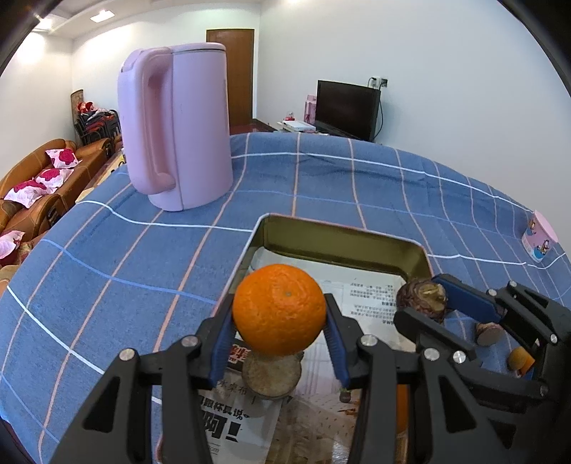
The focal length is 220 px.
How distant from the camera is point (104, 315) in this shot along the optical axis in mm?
143

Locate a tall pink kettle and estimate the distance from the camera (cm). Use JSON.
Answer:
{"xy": [177, 125], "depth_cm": 19.7}

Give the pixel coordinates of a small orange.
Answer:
(521, 359)

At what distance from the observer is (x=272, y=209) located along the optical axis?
0.893 ft

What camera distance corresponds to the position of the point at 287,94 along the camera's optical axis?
249.6 cm

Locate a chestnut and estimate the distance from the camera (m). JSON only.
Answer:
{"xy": [272, 375], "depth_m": 0.103}

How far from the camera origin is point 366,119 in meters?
1.321

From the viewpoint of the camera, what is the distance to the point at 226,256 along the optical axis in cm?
20.7

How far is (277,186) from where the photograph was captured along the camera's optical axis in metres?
0.315

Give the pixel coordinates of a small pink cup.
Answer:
[539, 239]

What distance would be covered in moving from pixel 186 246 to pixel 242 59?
4.346 m

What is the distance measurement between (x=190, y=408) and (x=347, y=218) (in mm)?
261

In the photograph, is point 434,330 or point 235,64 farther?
point 235,64

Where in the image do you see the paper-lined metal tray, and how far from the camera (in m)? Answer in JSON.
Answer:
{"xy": [343, 246], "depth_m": 0.192}

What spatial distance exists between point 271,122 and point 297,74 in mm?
1154

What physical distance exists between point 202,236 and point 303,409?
0.631 ft

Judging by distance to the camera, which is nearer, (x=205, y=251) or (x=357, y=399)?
(x=357, y=399)

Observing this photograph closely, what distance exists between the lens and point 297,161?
33.4 centimetres

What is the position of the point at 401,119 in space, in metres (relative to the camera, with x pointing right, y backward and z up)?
(0.861, -1.175, 0.882)

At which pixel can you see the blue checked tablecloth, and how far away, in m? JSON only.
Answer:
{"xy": [339, 182], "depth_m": 0.319}

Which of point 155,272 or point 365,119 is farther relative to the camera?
point 365,119

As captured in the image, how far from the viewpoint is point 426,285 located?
0.364 feet

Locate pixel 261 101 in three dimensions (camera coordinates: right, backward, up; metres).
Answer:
(-0.326, -3.338, 2.580)
